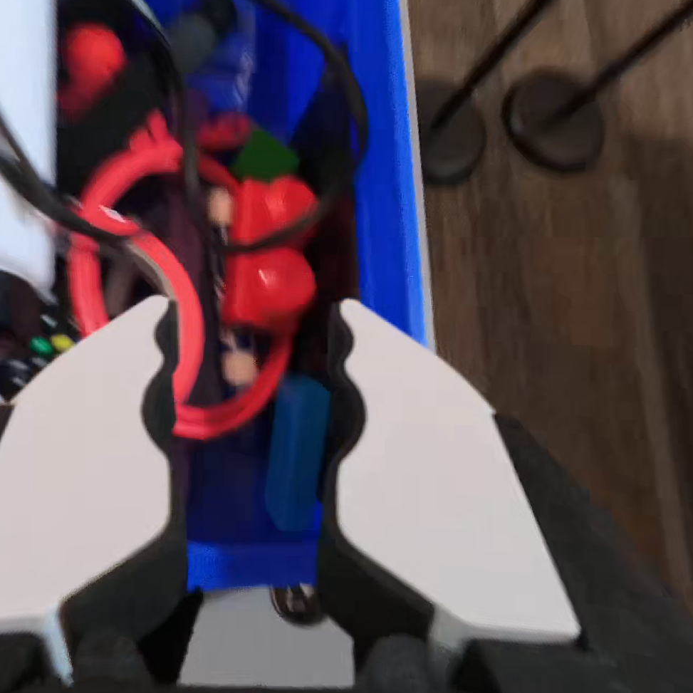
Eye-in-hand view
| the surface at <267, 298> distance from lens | 239 millimeters. |
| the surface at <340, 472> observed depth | 84 millimeters. |
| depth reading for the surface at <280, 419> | 247 millimeters. |
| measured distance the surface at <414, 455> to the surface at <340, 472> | 12 millimeters. |
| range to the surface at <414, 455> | 89 millimeters. |
